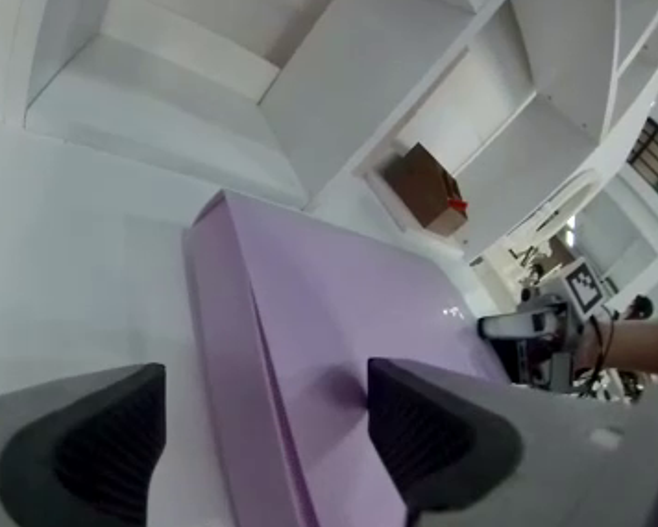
Camera distance of the spot at (139, 100), in centimetres?
17.7 centimeters
distance from camera to the spot at (503, 102), in centimetres?
67.8 centimeters
So is the spot at (150, 204) further from the camera than 10 centimeters, would you say? Write 1 for yes and 0 for no.
1
Compared with the spot at (309, 108), is the spot at (363, 128) farther from the camera? Write 1 for yes and 0 for no.
0
How far are the spot at (139, 100) and the spot at (309, 108) from each other, in centimetres?
18.7 centimeters
Please report the distance between the lens and the spot at (285, 49). Give it in centimetres.
37.8 centimeters
What's the camera's distance to the spot at (366, 287), in centimetres?
14.2 centimeters
I'm wondering how far the spot at (366, 287) is from the spot at (363, 128). Give it in centimetres.
17.0 centimeters
